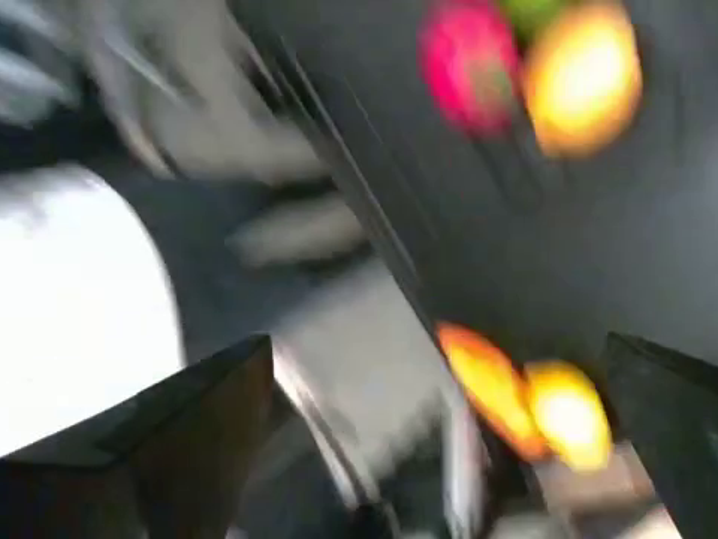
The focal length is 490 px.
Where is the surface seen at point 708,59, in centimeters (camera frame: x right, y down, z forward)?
(21.8, -13.1, 28.3)

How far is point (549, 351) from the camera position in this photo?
414mm

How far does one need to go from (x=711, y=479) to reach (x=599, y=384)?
0.359 metres

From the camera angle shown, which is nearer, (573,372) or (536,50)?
(536,50)

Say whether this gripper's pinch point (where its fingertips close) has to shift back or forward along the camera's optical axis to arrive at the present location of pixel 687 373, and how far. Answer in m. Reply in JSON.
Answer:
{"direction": "back", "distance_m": 0.029}

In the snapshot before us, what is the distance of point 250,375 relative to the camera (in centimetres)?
9.5

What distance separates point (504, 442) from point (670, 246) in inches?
9.29

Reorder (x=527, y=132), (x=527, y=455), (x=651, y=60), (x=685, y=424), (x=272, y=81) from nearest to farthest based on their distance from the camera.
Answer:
(x=685, y=424)
(x=651, y=60)
(x=527, y=132)
(x=527, y=455)
(x=272, y=81)

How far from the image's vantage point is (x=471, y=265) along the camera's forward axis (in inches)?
17.34

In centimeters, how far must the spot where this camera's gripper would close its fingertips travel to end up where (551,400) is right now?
32.4

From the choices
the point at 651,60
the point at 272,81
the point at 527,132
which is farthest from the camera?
the point at 272,81

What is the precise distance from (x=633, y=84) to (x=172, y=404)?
1.071ft

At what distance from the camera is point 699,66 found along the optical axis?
11.32 inches

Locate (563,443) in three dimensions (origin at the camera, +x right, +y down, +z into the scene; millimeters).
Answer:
(172, 147, 394)

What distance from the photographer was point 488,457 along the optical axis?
0.460m

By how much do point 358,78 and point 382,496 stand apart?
51.0 cm

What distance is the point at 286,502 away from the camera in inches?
23.61

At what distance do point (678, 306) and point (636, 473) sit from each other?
155 mm

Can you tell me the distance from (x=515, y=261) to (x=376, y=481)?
38.3cm

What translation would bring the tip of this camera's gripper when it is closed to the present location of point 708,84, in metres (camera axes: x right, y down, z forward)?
(0.200, -0.135, 0.179)

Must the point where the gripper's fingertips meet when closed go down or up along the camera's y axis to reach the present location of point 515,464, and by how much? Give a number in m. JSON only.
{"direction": "down", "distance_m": 0.165}

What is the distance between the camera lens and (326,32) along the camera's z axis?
46.7 centimetres

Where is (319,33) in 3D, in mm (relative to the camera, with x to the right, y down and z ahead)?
(-37, -227, 473)

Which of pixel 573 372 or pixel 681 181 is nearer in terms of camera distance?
pixel 681 181

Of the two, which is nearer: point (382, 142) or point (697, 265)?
point (697, 265)

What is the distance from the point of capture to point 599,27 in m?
0.280

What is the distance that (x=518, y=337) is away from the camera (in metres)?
0.430
